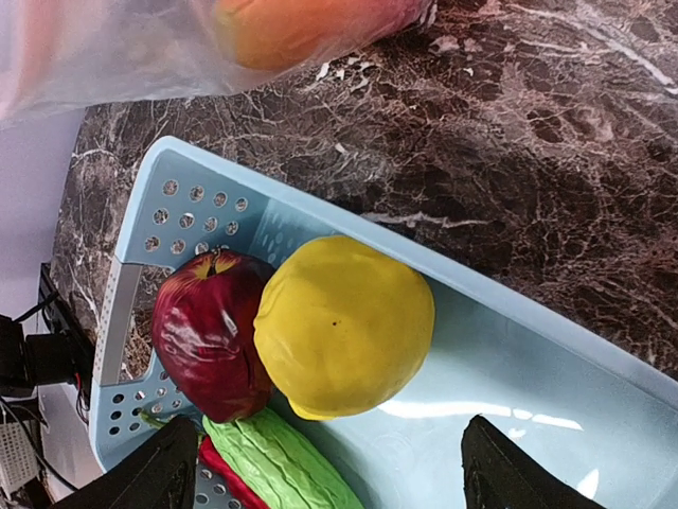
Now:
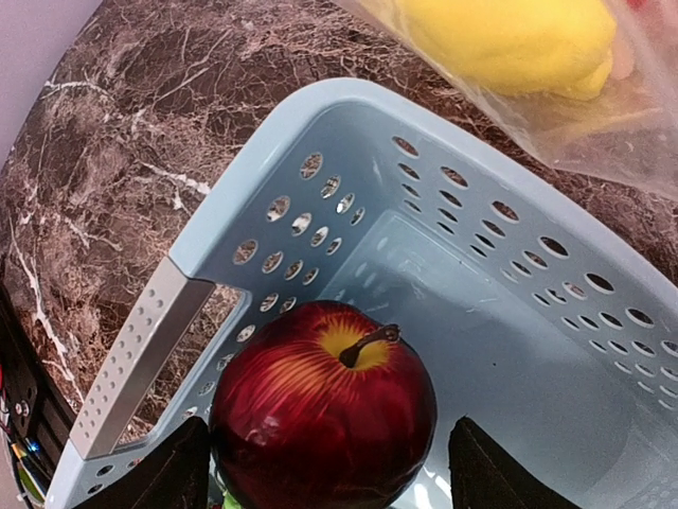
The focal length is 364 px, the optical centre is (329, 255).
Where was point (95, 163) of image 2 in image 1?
[115, 208]
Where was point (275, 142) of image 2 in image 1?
[141, 184]
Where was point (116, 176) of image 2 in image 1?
hidden
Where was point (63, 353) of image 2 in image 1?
hidden
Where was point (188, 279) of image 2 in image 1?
[122, 264]
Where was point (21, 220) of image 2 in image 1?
[76, 262]
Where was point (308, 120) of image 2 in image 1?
[151, 167]
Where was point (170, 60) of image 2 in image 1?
[145, 120]
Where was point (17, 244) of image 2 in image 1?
[77, 281]
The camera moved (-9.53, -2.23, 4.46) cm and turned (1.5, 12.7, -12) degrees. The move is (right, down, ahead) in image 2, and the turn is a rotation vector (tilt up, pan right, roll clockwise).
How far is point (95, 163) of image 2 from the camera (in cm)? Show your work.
In image 1: (115, 208)
Lens distortion: too large to triangulate
Depth by eye ≈ 22.9 cm
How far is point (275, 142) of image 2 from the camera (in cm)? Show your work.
In image 1: (141, 184)
Lens distortion: too large to triangulate
Depth by eye ≈ 8.4 cm
